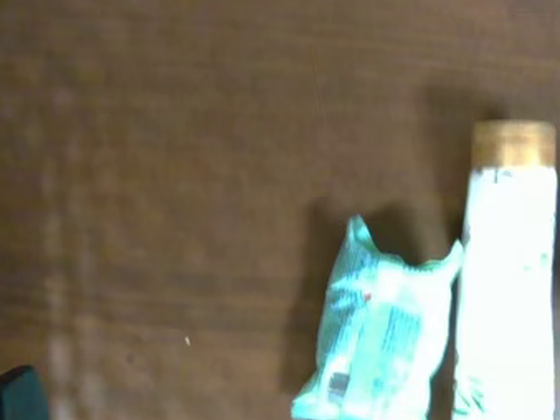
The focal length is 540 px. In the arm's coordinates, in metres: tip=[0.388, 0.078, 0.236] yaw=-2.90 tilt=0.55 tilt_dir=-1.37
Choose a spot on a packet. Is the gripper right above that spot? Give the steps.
Packet: pixel (384, 326)
Where the gripper would land: (302, 295)
Offset right in the image: about 0.048 m
Offset up in the image: about -0.015 m
Image right, in the arm's axes = (cos(yaw), sin(yaw)) = (cos(-2.90), sin(-2.90)) = (-0.971, -0.239)
Image up, in the arm's axes = (-sin(yaw), cos(yaw)) = (0.239, -0.971)
Move = offset right * image right + offset up * image up = 0.048 * (-0.971, -0.239) + (-0.015) * (0.239, -0.971) = (-0.050, 0.003) m
Goal = tip + move = (0.388, 0.078) + (-0.050, 0.003) = (0.338, 0.081) m
Length of the move = sqrt((-0.050)^2 + 0.003^2) = 0.050 m
Lined up (within 0.02 m)? 0.050 >= 0.02, so no
